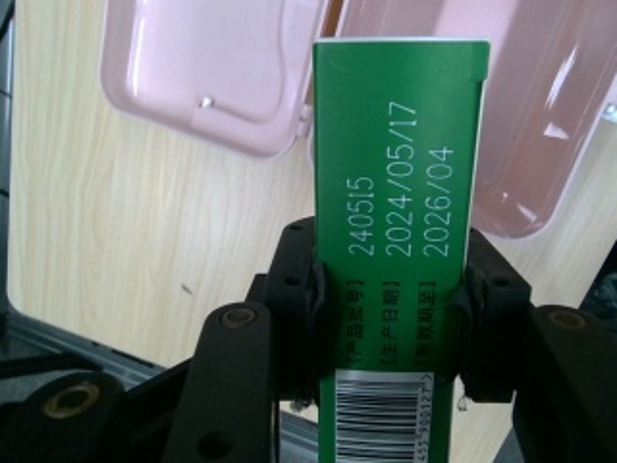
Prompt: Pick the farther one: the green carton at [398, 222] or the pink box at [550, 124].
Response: pink box

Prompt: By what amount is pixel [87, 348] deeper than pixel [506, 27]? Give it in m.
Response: 1.069

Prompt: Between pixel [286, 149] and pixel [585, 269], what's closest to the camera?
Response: pixel [286, 149]

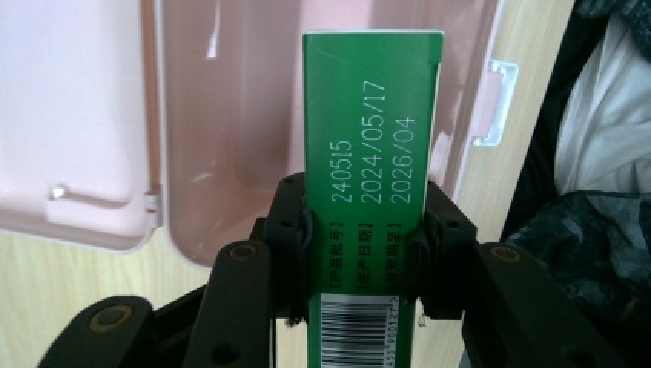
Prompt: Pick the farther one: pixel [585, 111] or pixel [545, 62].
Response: pixel [585, 111]

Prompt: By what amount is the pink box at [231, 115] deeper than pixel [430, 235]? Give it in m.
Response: 0.209

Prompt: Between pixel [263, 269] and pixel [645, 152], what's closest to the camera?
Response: pixel [263, 269]

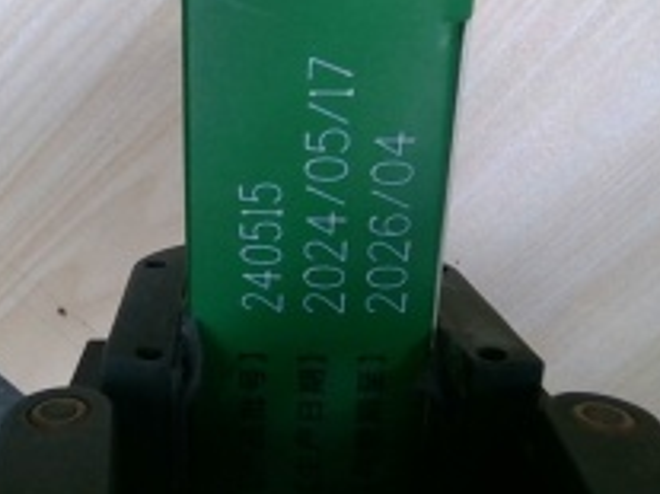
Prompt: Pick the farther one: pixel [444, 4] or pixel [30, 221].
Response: pixel [30, 221]

